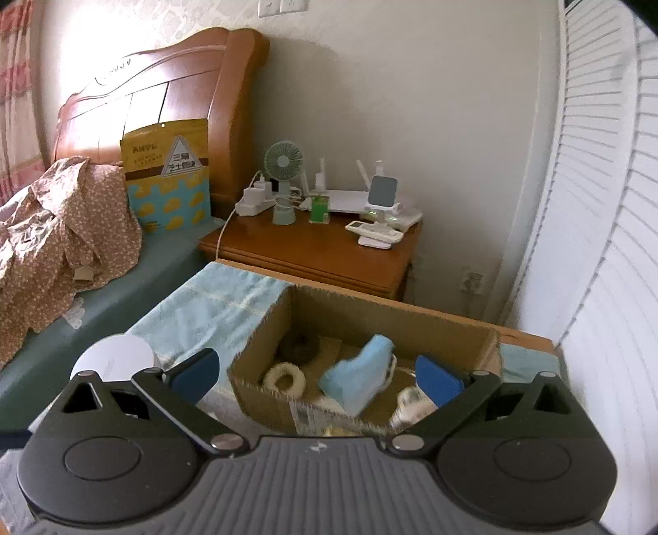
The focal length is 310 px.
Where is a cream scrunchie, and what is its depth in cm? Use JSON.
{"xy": [279, 370], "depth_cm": 29.5}
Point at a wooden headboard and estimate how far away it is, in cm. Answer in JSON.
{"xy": [200, 77], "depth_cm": 77.6}
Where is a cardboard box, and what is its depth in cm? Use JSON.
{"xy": [350, 318], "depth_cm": 32.6}
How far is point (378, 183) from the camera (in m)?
0.677
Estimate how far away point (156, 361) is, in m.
0.246
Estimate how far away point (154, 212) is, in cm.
75.4
